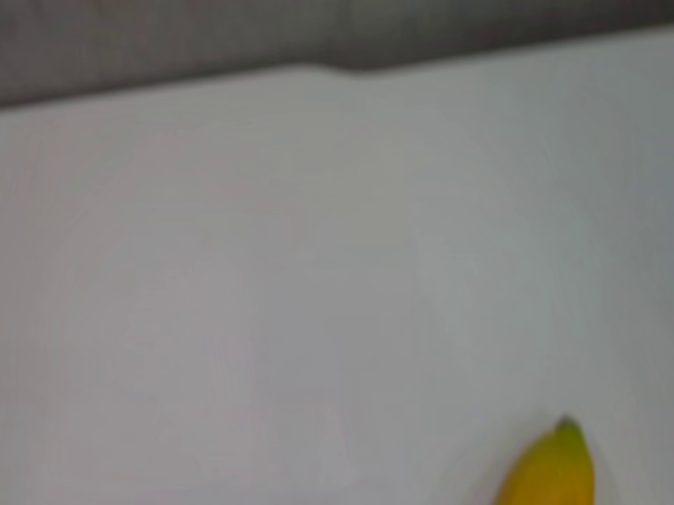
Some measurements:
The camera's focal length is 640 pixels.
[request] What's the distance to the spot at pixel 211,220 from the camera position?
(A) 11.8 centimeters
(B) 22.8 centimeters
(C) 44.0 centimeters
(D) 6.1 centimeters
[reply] (C)
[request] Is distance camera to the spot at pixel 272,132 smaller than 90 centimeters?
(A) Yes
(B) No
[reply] (A)
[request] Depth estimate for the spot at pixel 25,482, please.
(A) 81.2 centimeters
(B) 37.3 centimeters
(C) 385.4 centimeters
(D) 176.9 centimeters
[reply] (B)
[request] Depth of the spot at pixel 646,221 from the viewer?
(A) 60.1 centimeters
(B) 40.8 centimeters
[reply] (B)
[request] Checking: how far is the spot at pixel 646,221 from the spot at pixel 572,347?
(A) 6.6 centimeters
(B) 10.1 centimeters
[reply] (B)
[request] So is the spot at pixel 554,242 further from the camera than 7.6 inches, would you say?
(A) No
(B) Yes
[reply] (B)
